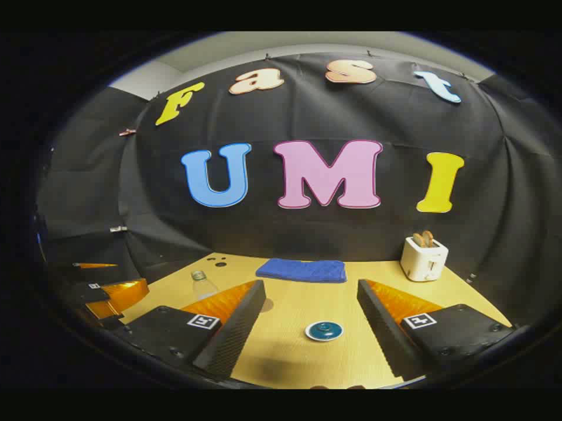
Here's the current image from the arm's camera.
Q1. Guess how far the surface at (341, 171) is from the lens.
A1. About 64.6 cm.

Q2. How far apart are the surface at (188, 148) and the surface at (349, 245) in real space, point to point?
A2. About 89.5 cm.

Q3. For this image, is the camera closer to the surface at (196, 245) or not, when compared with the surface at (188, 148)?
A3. No.

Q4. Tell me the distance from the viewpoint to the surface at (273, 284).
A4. About 65.9 cm.

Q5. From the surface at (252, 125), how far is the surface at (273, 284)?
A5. About 71.7 cm.

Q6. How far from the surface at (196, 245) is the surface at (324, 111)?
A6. About 93.5 cm.

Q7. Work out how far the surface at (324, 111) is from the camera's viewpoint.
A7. About 61.5 cm.

